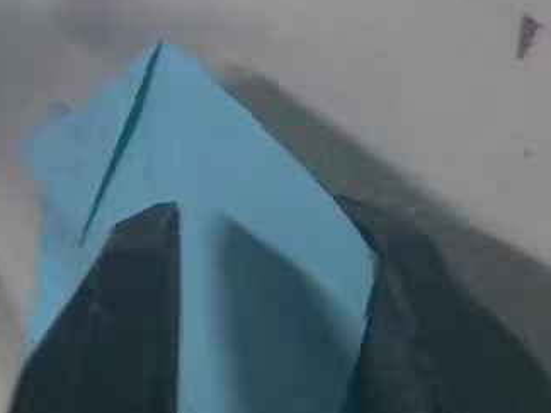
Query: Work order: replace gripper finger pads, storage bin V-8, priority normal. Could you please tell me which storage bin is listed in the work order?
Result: Bin V-8
Query: What depth does the camera see the spot at (249, 203) at, in millimetres? Digits only.
Result: 107
Query: Which one is closer to the lens, the spot at pixel (165, 192) or the spot at pixel (473, 332), in this image?
Result: spot at pixel (473, 332)
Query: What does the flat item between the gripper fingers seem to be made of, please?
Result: It seems to be made of paper or thin fabric, though the blur makes it hard to be certain.
Query: Depth of the spot at pixel (41, 354) from the viewer, in millimetres? Digits only.
Result: 65
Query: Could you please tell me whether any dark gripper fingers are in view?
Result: Yes, dark gripper fingers are visible in the lower part of the photo.
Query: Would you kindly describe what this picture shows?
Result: A blurry close-up shows a light blue, folded-looking piece of thin material with a pointed corner on a pale grey surface, with dark gripper fingers at the lower edge.
